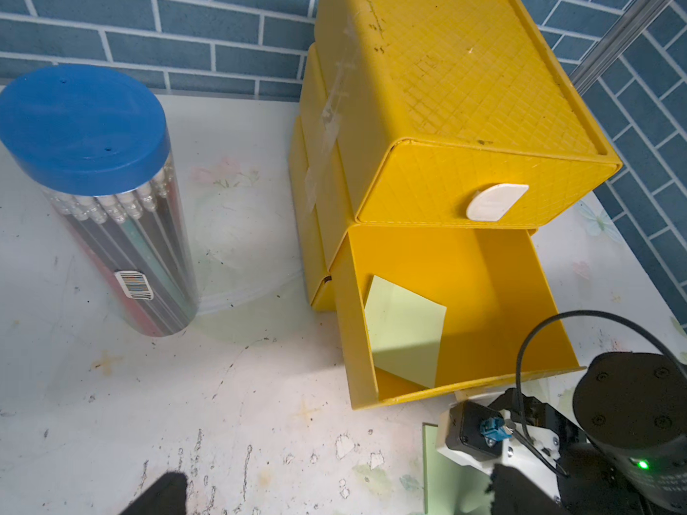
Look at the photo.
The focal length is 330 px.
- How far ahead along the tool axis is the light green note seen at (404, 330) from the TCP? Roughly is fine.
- 19 cm ahead.
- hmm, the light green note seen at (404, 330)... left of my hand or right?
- The answer is right.
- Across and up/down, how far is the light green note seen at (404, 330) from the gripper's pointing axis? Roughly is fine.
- The gripper should go 6 cm right and 8 cm down.
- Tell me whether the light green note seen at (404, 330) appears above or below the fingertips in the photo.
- In the photo, the light green note seen at (404, 330) is above the fingertips.
